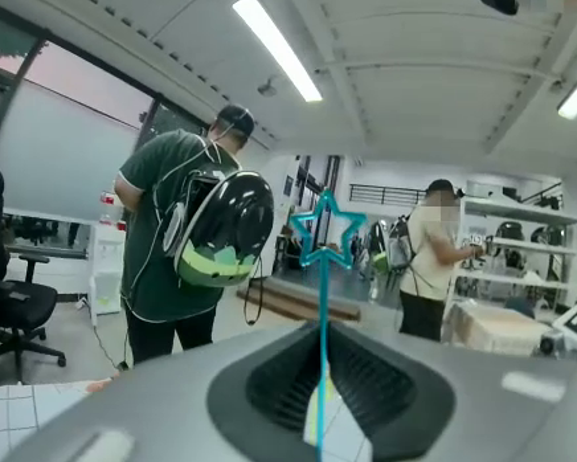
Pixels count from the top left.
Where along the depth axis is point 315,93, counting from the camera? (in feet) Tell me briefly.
I'd estimate 5.8 ft.
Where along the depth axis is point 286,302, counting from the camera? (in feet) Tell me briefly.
I'd estimate 9.3 ft.
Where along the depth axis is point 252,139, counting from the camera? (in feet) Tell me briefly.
I'd estimate 11.5 ft.
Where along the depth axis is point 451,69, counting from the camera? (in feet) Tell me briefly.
I'd estimate 3.8 ft.
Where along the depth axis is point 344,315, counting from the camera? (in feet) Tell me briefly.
I'd estimate 8.4 ft.
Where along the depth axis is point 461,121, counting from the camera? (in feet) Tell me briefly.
I'd estimate 5.9 ft.
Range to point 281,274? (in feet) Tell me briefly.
Approximately 12.8 ft.
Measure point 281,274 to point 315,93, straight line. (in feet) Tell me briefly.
My estimate is 10.3 ft.
